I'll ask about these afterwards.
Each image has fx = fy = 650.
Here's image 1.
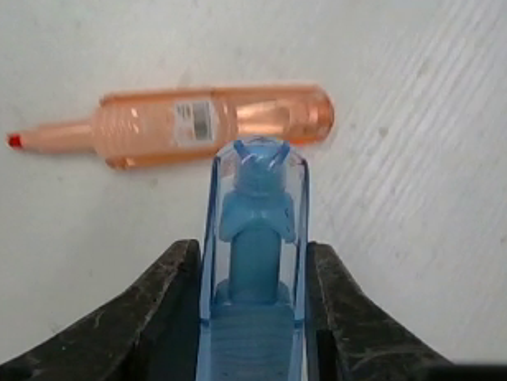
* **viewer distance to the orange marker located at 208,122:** 0.230 meters
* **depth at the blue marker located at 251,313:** 0.140 meters
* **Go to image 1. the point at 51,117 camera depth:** 0.240 meters
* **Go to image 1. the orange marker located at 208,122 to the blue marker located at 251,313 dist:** 0.104 meters
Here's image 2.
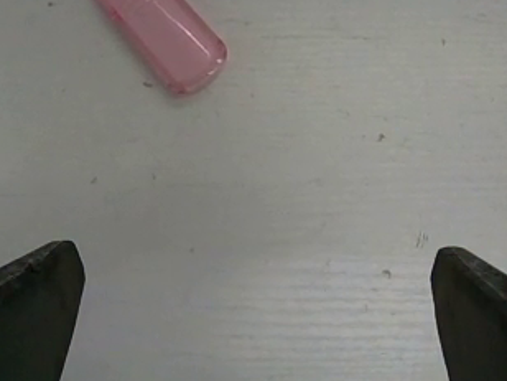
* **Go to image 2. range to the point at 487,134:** 0.260 meters
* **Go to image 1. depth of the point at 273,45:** 0.244 meters
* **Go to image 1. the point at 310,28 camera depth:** 0.245 meters
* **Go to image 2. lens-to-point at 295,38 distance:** 0.254 meters
